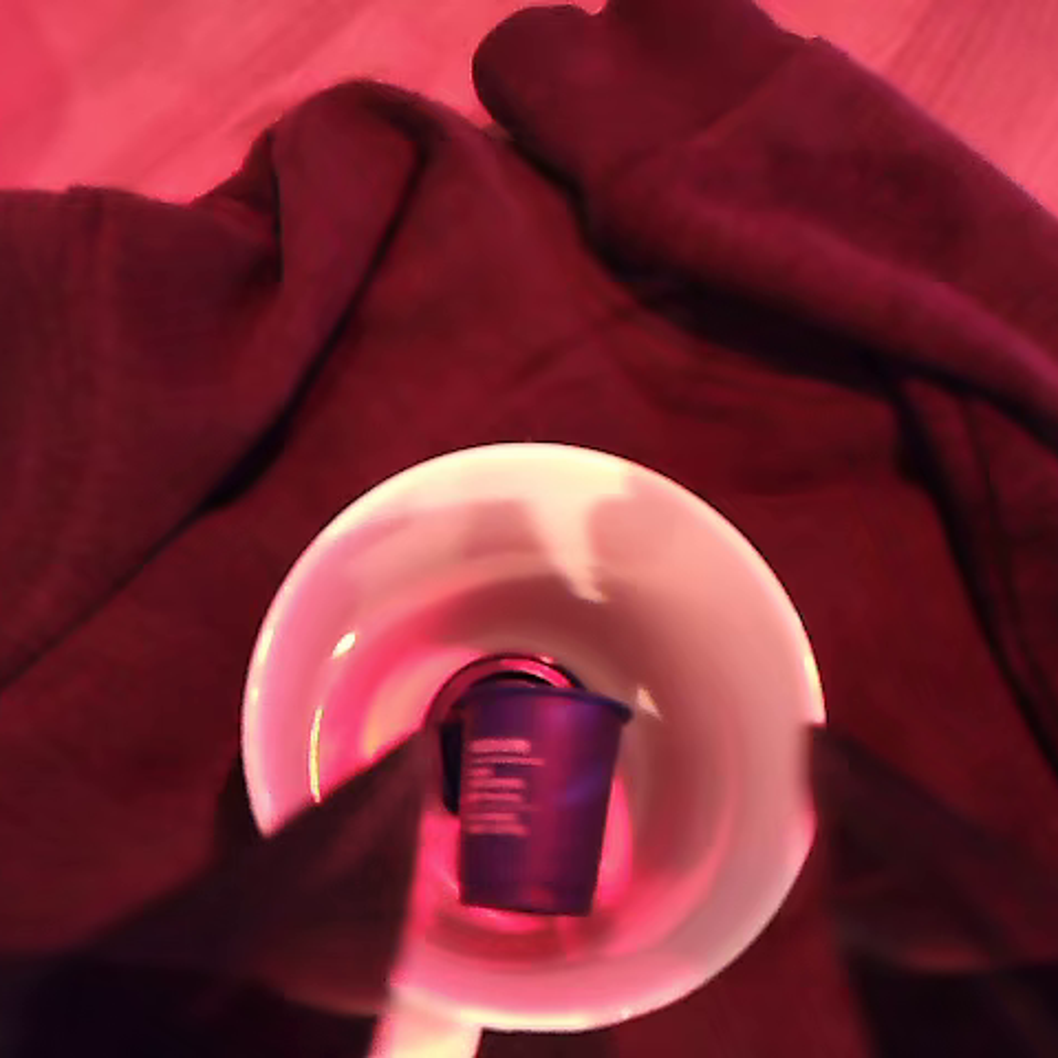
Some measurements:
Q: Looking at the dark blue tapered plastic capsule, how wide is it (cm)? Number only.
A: 2.7
